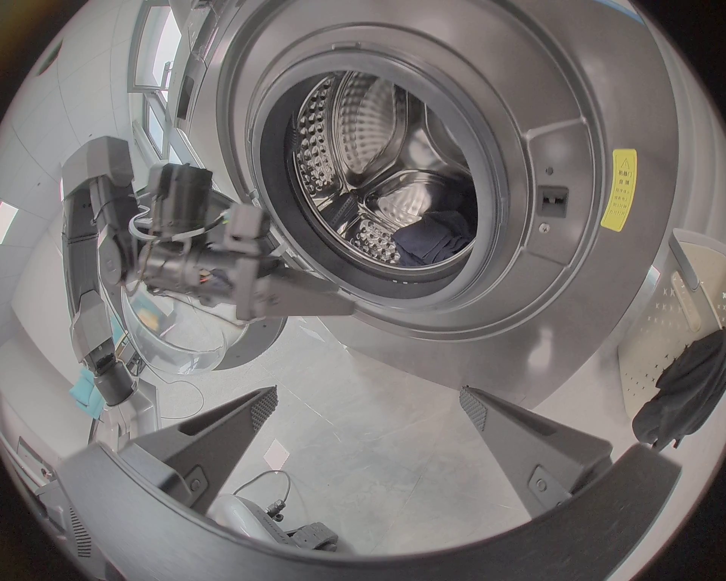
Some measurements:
(1) Depth estimate for the surface at (x=453, y=160), please.
[1] 0.331 meters
[2] 0.142 meters
[3] 0.217 meters
Solution: [1] 0.331 meters
(2) How far from the camera would you say the surface at (x=539, y=367) is?
[1] 0.204 meters
[2] 0.646 meters
[3] 0.363 meters
Solution: [1] 0.204 meters
(3) Guess how far the surface at (x=491, y=369) is from the lens.
[1] 0.501 meters
[2] 0.920 meters
[3] 0.273 meters
[4] 1.691 meters
Solution: [3] 0.273 meters
(4) is the surface at (x=268, y=445) more distant from the lens than the surface at (x=320, y=244)
[1] No
[2] Yes
Solution: [2] Yes
(5) Okay, the surface at (x=357, y=429) versus the surface at (x=367, y=137): which one's closer to the camera?
[1] the surface at (x=367, y=137)
[2] the surface at (x=357, y=429)
Solution: [1] the surface at (x=367, y=137)
